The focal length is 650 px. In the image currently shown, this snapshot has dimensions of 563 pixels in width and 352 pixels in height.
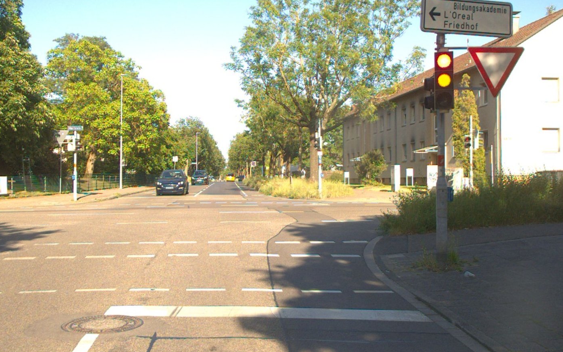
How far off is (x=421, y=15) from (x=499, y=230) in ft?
17.4

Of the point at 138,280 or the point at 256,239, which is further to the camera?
the point at 256,239

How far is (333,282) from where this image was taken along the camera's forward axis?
8819mm

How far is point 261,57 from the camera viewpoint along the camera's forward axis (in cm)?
3887

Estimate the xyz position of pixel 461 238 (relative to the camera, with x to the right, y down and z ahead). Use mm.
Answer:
(3410, 1131, 12560)

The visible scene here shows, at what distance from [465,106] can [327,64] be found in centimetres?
959

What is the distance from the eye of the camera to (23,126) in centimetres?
2998

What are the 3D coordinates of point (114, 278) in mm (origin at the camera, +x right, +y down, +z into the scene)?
(-2273, 1329, 8793)

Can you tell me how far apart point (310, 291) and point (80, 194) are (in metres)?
29.8

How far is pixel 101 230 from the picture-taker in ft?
51.7

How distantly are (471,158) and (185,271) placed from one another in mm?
26904

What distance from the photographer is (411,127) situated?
52049mm

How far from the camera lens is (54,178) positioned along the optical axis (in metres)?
41.1

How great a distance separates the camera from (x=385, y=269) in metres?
9.95

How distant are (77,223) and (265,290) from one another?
12.0 meters

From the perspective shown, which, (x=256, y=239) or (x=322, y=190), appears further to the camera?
(x=322, y=190)

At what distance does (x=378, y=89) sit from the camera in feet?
127

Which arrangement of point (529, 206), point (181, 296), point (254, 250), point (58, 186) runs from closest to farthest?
point (181, 296)
point (254, 250)
point (529, 206)
point (58, 186)

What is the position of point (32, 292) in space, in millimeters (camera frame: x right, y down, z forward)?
(-3088, 1379, 7962)

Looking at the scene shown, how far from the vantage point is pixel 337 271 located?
32.1 feet

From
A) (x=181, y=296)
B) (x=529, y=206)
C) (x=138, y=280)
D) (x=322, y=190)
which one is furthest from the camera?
(x=322, y=190)

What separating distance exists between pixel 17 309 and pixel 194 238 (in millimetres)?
6888
